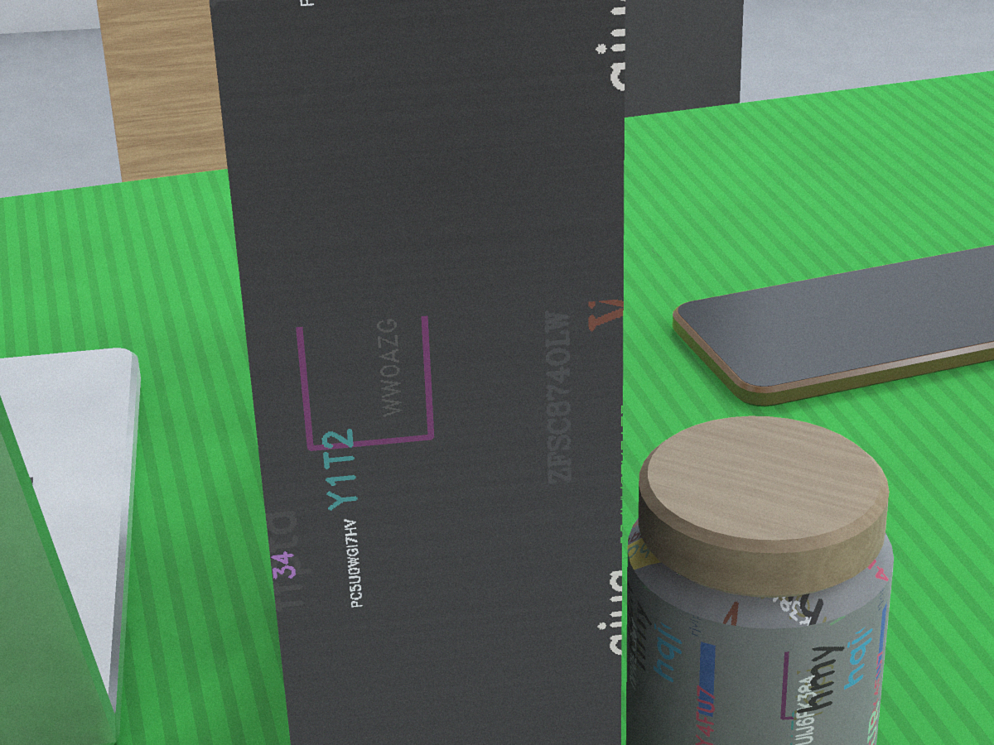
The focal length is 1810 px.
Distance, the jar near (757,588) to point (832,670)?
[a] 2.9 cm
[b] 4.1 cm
a
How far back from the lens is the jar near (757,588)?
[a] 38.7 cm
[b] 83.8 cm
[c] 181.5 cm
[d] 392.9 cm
a
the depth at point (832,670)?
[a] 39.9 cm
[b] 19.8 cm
a
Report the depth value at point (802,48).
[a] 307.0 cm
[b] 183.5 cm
a
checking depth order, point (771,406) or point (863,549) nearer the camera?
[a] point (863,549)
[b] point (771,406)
a
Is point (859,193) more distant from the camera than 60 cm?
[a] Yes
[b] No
a
